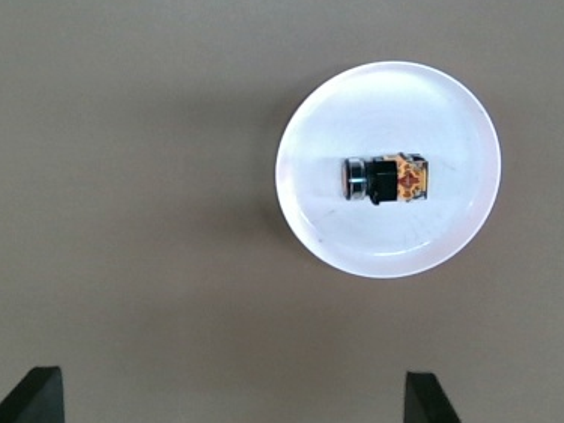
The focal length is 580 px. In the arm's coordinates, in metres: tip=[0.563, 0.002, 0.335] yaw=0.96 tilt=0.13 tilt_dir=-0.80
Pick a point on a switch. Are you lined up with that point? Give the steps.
Switch: at (387, 179)
Where the gripper would land: (269, 149)
Gap right in the image ≈ 0.094 m
Gap up in the image ≈ -0.019 m
Image right, in the arm's axes = (cos(yaw), sin(yaw)) = (cos(0.96), sin(0.96)) = (0.574, 0.819)
Image up, in the arm's axes = (-sin(yaw), cos(yaw)) = (-0.819, 0.574)
Move = gap right × image right + gap up × image up = 0.094 × (0.574, 0.819) + (-0.019) × (-0.819, 0.574) = (0.070, 0.066) m
Target = tip + move = (0.563, 0.002) + (0.070, 0.066) = (0.633, 0.068) m
Length of the move = √(0.070² + 0.066²) = 0.096 m
Lined up (within 0.02 m)? 0.096 ≥ 0.02, so no
